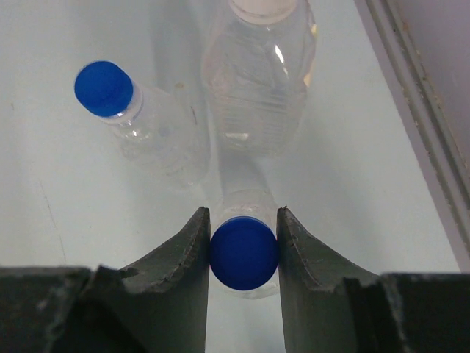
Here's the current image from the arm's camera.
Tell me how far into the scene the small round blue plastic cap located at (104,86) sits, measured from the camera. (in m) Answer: ~0.174 meters
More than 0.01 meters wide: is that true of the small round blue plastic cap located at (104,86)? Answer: yes
